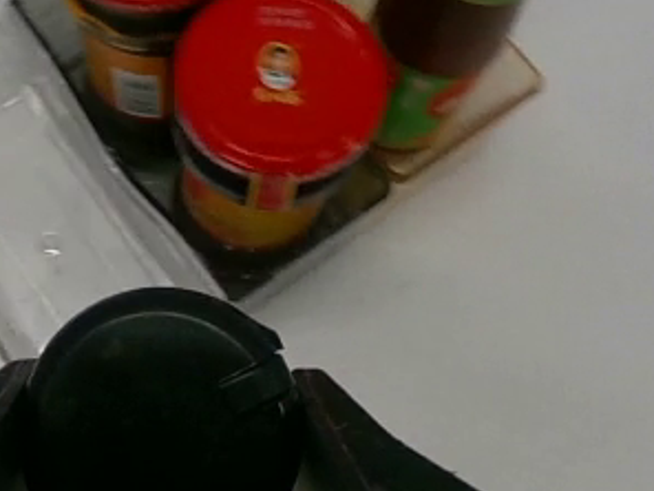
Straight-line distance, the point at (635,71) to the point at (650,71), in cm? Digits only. 0.8
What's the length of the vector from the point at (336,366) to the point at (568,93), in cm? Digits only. 18.3
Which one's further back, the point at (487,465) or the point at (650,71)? point at (650,71)
